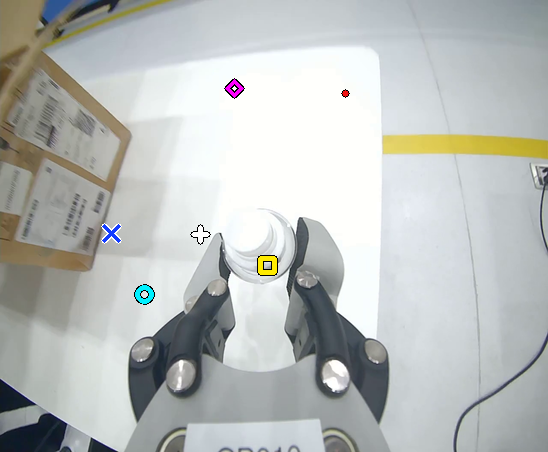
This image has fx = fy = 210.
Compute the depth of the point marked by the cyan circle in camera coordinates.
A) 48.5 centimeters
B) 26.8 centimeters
B
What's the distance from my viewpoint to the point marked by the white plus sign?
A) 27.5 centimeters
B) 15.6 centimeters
A
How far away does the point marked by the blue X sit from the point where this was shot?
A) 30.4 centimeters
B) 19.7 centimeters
A
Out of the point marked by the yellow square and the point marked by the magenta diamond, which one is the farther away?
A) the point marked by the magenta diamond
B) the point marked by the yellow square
A
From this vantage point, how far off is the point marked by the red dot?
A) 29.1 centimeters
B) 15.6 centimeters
A
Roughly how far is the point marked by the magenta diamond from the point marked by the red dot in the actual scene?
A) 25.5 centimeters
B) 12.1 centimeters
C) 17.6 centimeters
C
